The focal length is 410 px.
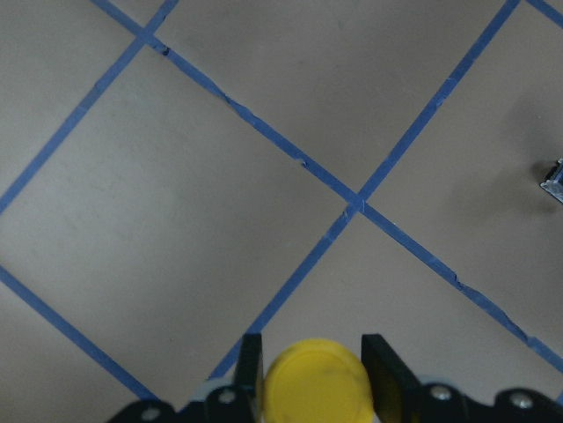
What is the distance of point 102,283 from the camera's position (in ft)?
1.161

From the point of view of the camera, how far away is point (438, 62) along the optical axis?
359 mm

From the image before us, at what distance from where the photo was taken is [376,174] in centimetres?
35.5

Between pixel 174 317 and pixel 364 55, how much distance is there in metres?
0.282

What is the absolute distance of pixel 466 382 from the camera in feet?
1.136

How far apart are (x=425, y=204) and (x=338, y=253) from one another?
86mm

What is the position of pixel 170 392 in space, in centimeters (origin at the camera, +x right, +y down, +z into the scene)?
(-9.7, 15.4, 34.9)

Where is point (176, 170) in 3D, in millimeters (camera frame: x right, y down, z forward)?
(-93, -36, 358)

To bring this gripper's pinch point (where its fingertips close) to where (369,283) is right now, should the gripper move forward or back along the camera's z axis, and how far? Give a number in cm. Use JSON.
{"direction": "forward", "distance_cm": 19.1}

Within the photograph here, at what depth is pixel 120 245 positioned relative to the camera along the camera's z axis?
0.355m

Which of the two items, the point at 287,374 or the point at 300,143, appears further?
the point at 300,143

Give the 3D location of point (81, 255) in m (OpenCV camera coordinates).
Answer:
(-0.175, 0.038, 0.355)

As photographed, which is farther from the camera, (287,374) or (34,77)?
(34,77)

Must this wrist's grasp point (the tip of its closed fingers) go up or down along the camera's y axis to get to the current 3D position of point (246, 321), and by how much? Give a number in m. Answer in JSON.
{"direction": "down", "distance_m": 0.036}

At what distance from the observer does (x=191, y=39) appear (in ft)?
1.189

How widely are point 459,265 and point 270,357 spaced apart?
0.180m

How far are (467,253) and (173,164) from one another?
0.265 metres

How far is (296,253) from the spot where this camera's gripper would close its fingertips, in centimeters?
19.4

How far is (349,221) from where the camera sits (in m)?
0.354

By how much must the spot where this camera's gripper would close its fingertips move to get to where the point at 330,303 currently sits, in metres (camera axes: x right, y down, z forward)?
(0.028, 0.021, 0.191)

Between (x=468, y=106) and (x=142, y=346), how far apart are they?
351mm

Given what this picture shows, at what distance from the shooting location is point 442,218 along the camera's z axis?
353 mm

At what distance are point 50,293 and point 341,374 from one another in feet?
1.009

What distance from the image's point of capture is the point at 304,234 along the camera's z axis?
354mm

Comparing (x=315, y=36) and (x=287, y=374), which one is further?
(x=315, y=36)
